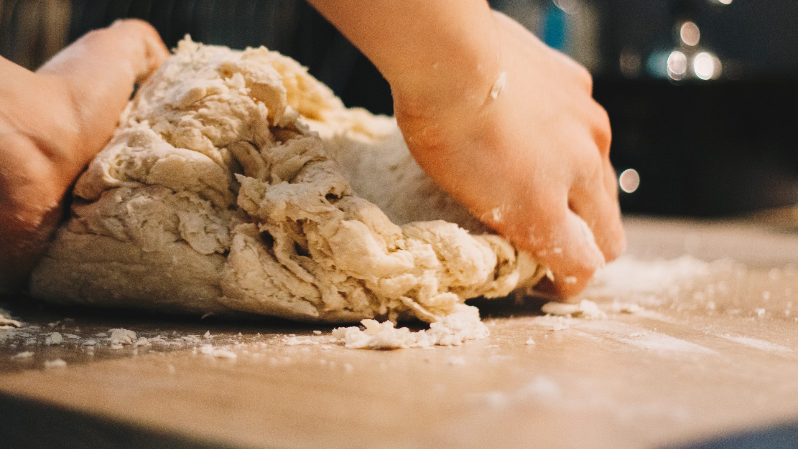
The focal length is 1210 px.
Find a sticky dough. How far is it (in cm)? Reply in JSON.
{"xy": [266, 205], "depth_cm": 58.7}
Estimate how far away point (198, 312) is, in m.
0.60
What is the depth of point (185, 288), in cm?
59.2
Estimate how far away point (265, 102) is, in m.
0.63
